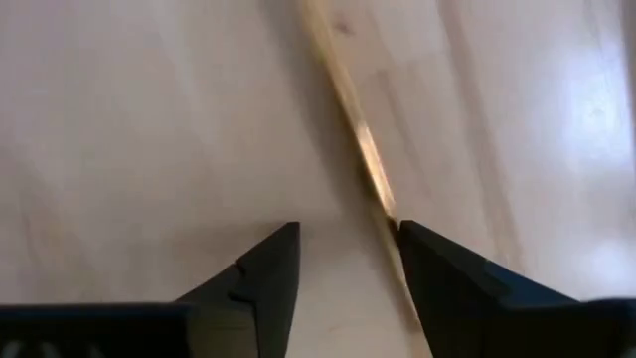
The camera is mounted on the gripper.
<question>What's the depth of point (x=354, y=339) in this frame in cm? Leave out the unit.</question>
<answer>12.3</answer>
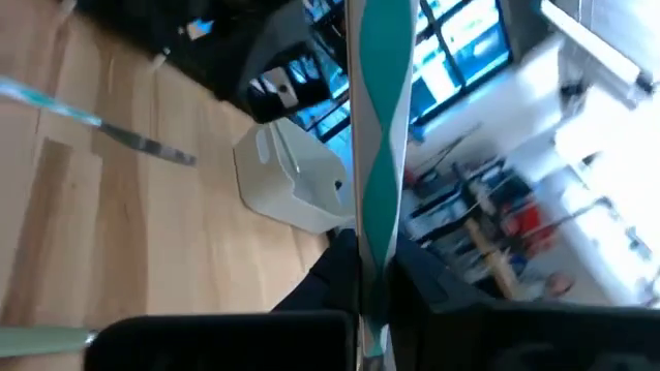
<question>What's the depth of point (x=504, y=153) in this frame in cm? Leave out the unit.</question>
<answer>431.4</answer>
